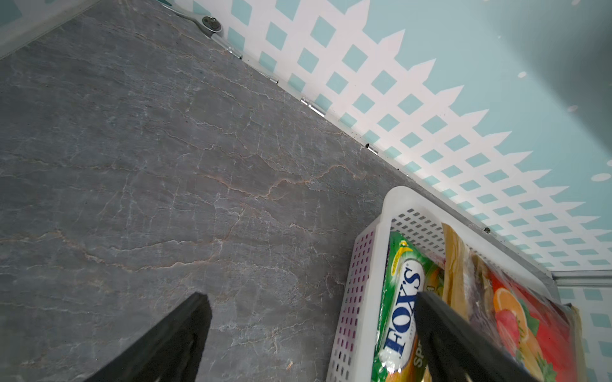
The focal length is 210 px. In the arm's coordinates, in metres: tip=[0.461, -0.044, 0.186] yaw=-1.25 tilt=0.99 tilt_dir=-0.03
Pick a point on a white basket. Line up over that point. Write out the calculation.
White basket: at (411, 215)
Where the gripper would land: (238, 297)
Gap right in the picture ≈ 0.190 m
Gap up in the picture ≈ 0.087 m
Picture right, in the arm's axes = (cos(yaw), sin(yaw)) = (cos(-1.25), sin(-1.25)) = (0.315, -0.949)
Picture up, in the arm's axes = (-sin(yaw), cos(yaw)) = (0.949, 0.315)
Move = gap right * picture right + gap up * picture up = 0.190 * (0.315, -0.949) + 0.087 * (0.949, 0.315) = (0.142, -0.153) m
Goal = tip + move = (0.461, -0.044) + (0.142, -0.153) = (0.603, -0.197) m
Distance to move = sqrt(0.142^2 + (-0.153)^2) = 0.209 m
Lined up to begin with (within 0.02 m)? 0.209 >= 0.02, so no
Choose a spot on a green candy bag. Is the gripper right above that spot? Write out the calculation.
Green candy bag: at (413, 275)
Where the gripper would land: (238, 297)
Gap right in the picture ≈ 0.168 m
Gap up in the picture ≈ 0.019 m
Picture right, in the arm's axes = (cos(yaw), sin(yaw)) = (cos(-1.25), sin(-1.25)) = (0.315, -0.949)
Picture up, in the arm's axes = (-sin(yaw), cos(yaw)) = (0.949, 0.315)
Move = gap right * picture right + gap up * picture up = 0.168 * (0.315, -0.949) + 0.019 * (0.949, 0.315) = (0.071, -0.153) m
Goal = tip + move = (0.461, -0.044) + (0.071, -0.153) = (0.532, -0.197) m
Distance to move = sqrt(0.071^2 + (-0.153)^2) = 0.169 m
Lined up (within 0.02 m)? 0.169 >= 0.02, so no
